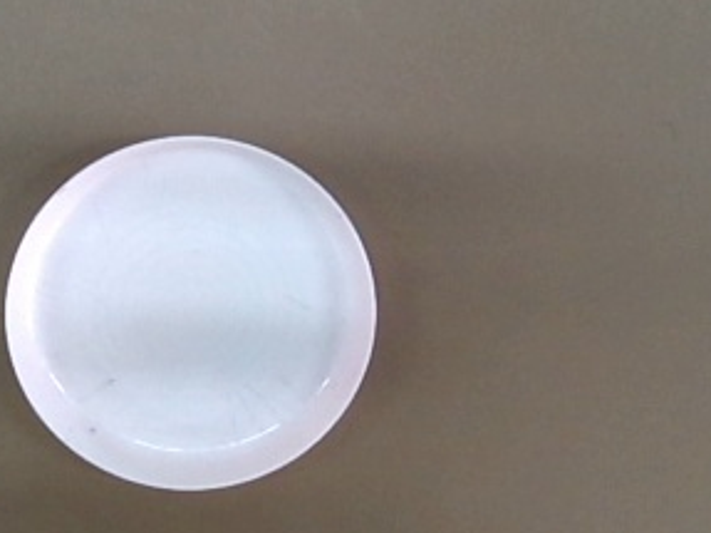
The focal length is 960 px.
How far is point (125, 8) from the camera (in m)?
0.465
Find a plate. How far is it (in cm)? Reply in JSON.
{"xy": [189, 288], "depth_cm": 49.4}
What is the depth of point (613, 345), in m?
0.521
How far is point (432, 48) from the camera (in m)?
0.479
